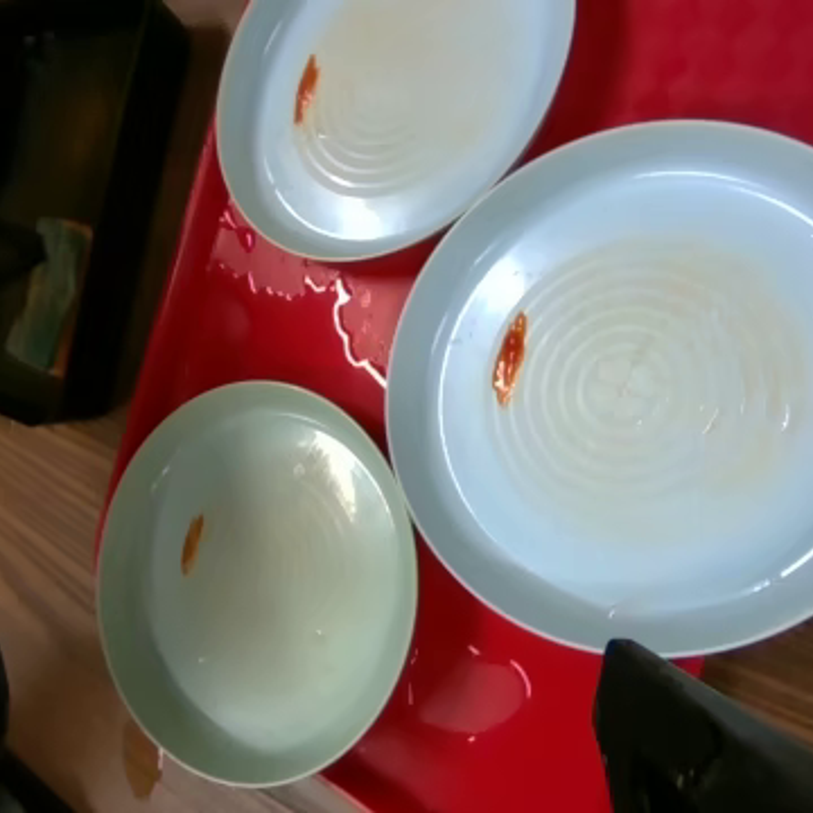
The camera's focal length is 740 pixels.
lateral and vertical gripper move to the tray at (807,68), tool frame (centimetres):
right by 17.6, up by 7.2
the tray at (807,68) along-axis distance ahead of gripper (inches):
8.2
